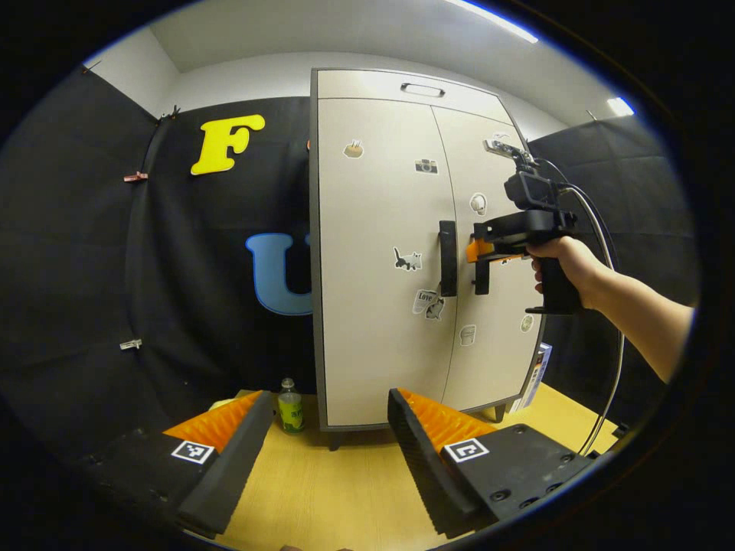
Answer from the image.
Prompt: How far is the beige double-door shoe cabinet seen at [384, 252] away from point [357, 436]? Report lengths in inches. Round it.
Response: I'd say 22 inches.

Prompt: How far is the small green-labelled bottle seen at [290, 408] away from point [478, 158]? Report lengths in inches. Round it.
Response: I'd say 32 inches.

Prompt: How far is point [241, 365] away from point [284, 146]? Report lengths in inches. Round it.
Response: I'd say 37 inches.

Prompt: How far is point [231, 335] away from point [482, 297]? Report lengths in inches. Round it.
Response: I'd say 31 inches.

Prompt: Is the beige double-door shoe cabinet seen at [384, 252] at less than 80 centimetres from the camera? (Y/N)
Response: Y

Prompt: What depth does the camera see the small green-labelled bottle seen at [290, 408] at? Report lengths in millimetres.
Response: Depth: 542 millimetres.

